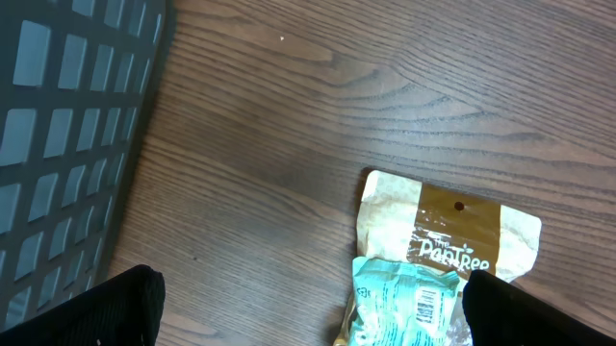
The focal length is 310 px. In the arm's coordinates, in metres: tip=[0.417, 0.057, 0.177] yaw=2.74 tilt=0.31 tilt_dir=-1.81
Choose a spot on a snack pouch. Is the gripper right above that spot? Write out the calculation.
Snack pouch: at (435, 227)
Spot straight below the gripper: (319, 181)
Gap right in the picture ≈ 0.092 m
Gap up in the picture ≈ -0.029 m
Picture right, in the arm's axes = (cos(yaw), sin(yaw)) = (cos(2.74), sin(2.74)) = (-0.920, 0.391)
Picture up, in the arm's axes = (-sin(yaw), cos(yaw)) = (-0.391, -0.920)
Move = gap right × picture right + gap up × picture up = 0.092 × (-0.920, 0.391) + (-0.029) × (-0.391, -0.920) = (-0.073, 0.063) m
New position = tip + move = (0.417, 0.057) + (-0.073, 0.063) = (0.344, 0.120) m
Length of the move = √((-0.073)² + 0.063²) = 0.096 m
Lined up (within 0.02 m)? 0.096 ≥ 0.02, so no
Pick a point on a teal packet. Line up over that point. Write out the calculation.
Teal packet: at (405, 296)
Spot straight below the gripper: (319, 181)
Gap right in the picture ≈ 0.069 m
Gap up in the picture ≈ -0.080 m
Picture right, in the arm's axes = (cos(yaw), sin(yaw)) = (cos(2.74), sin(2.74)) = (-0.920, 0.391)
Picture up, in the arm's axes = (-sin(yaw), cos(yaw)) = (-0.391, -0.920)
Move = gap right × picture right + gap up × picture up = 0.069 × (-0.920, 0.391) + (-0.080) × (-0.391, -0.920) = (-0.032, 0.101) m
New position = tip + move = (0.417, 0.057) + (-0.032, 0.101) = (0.385, 0.158) m
Length of the move = √((-0.032)² + 0.101²) = 0.106 m
Lined up before moving (within 0.02 m)? 0.106 ≥ 0.02, so no
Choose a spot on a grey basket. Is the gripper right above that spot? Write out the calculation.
Grey basket: at (80, 57)
Spot straight below the gripper: (319, 181)
Gap right in the picture ≈ -0.115 m
Gap up in the picture ≈ 0.081 m
Picture right, in the arm's axes = (cos(yaw), sin(yaw)) = (cos(2.74), sin(2.74)) = (-0.920, 0.391)
Picture up, in the arm's axes = (-sin(yaw), cos(yaw)) = (-0.391, -0.920)
Move = gap right × picture right + gap up × picture up = -0.115 × (-0.920, 0.391) + 0.081 × (-0.391, -0.920) = (0.074, -0.119) m
New position = tip + move = (0.417, 0.057) + (0.074, -0.119) = (0.491, -0.062) m
Length of the move = √(0.074² + (-0.119)²) = 0.140 m
Lined up (within 0.02 m)? 0.140 ≥ 0.02, so no
